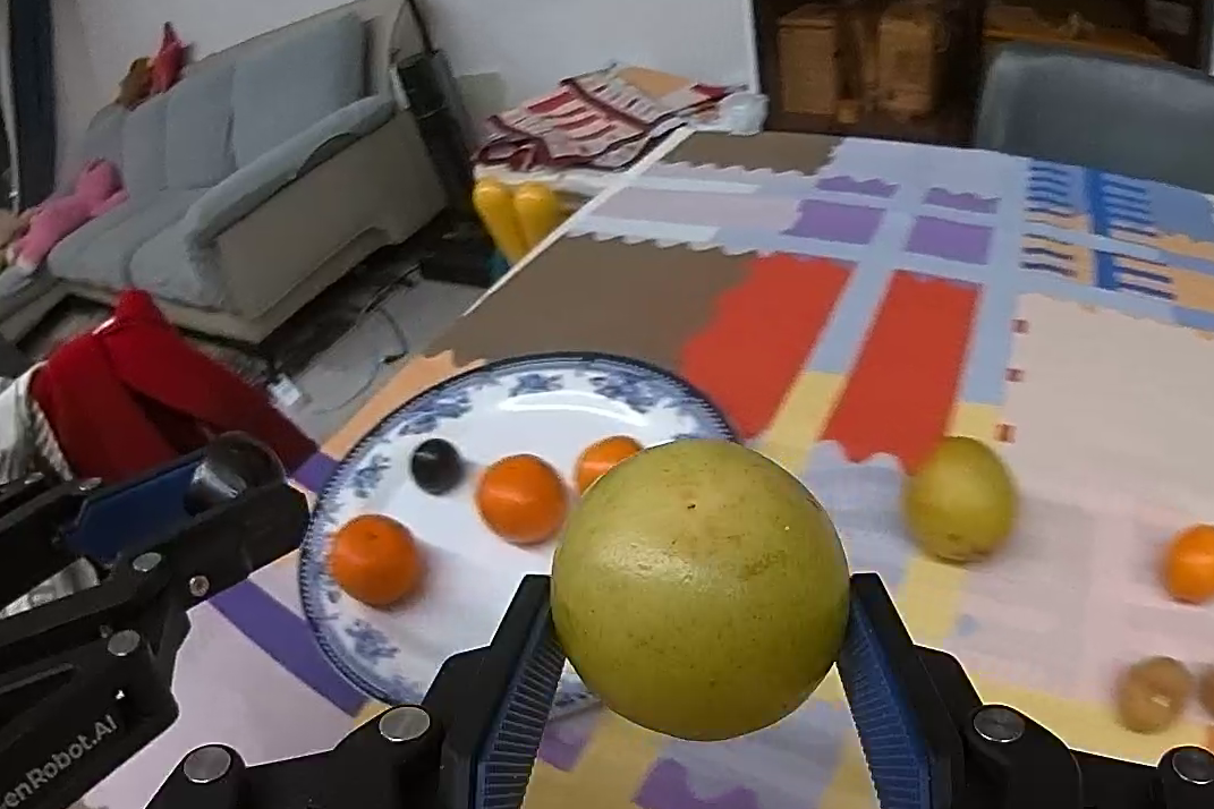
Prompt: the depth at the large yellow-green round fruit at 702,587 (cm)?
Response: Roughly 9.3 cm.

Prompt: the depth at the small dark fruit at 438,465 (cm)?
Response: Roughly 31.9 cm.

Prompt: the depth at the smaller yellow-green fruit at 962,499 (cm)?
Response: Roughly 24.8 cm.

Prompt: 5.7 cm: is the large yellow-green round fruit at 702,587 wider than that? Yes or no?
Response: No.

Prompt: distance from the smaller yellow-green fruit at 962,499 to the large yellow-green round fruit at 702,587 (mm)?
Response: Roughly 184 mm.

